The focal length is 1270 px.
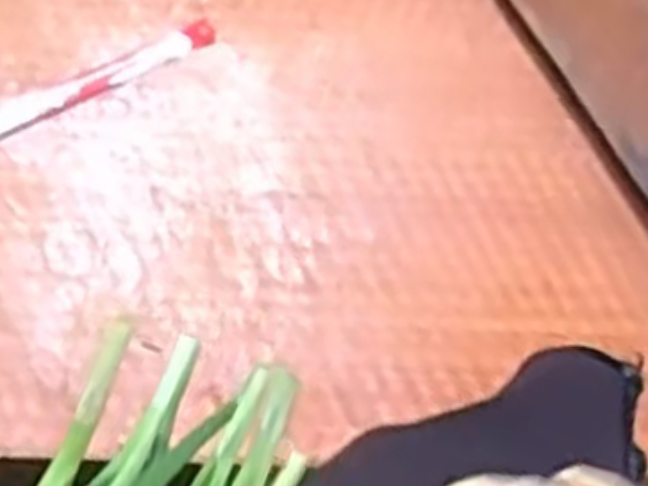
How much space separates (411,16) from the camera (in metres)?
0.59

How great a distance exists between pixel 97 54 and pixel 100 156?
5.2 centimetres

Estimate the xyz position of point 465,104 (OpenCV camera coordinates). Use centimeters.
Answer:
(6.3, -6.3, 58.1)

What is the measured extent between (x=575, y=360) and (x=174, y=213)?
0.17m

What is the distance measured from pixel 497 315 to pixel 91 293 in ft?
0.56

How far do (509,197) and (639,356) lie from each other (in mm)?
87

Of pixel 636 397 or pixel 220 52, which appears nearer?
pixel 636 397

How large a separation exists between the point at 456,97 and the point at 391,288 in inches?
3.83

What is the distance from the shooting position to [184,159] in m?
0.55

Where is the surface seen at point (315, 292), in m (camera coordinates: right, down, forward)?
(-0.004, 0.020, 0.539)

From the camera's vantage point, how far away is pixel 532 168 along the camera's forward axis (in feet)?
1.88

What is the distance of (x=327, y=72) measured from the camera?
0.58 m

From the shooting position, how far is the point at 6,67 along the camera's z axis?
1.816 feet

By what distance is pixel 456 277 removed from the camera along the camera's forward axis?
0.55 meters

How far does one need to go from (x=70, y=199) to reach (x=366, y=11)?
167 mm

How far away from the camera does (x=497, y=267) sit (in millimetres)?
558

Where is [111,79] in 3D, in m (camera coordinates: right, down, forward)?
(-0.095, -0.073, 0.560)

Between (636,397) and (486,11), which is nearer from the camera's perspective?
(636,397)

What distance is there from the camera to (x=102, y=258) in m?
0.53

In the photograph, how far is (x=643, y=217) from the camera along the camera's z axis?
0.57 meters

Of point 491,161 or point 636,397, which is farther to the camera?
point 491,161
